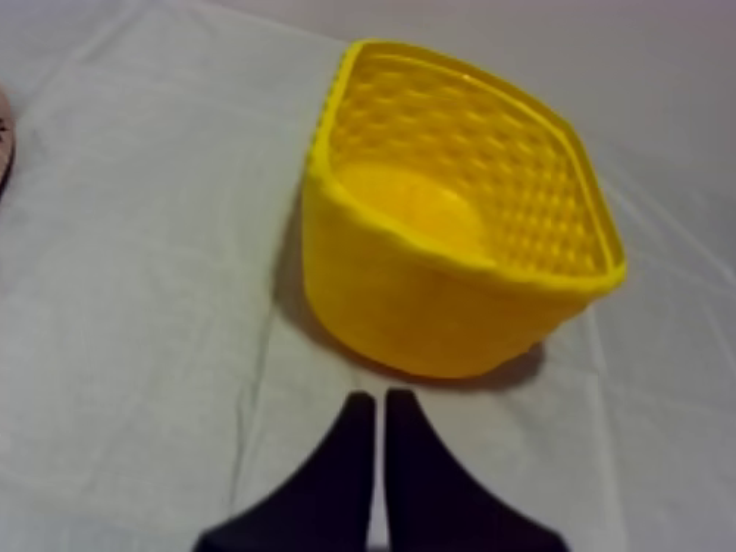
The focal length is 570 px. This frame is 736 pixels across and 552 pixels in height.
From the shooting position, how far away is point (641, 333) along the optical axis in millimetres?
415

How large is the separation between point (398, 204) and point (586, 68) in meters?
0.34

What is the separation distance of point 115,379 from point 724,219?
0.69 metres

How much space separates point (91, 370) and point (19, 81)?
0.937 ft

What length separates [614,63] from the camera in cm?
58.1

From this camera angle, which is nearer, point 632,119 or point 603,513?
point 603,513

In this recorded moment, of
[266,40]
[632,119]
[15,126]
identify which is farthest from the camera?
[632,119]

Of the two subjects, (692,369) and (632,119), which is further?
(632,119)

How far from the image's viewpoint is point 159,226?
0.34 metres

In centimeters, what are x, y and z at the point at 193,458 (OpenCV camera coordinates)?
(-8.3, 8.6, 25.1)

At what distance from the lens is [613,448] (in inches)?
12.95

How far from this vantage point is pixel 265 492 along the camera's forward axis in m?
0.25

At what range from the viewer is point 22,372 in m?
0.25

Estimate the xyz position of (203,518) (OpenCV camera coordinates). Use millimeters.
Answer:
(-75, 108, 232)

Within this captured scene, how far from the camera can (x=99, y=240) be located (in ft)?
1.03

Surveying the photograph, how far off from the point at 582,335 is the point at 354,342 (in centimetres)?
18.4

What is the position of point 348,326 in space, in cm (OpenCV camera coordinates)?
(-1.0, 2.6, 29.4)

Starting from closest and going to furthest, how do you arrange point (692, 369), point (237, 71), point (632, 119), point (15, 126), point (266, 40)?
point (15, 126) → point (692, 369) → point (237, 71) → point (266, 40) → point (632, 119)

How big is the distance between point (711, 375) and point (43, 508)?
1.561 ft

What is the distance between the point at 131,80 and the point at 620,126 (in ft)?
1.78

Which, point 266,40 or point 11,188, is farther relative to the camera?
point 266,40

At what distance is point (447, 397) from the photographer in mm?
321

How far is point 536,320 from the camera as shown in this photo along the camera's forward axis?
26.8 cm
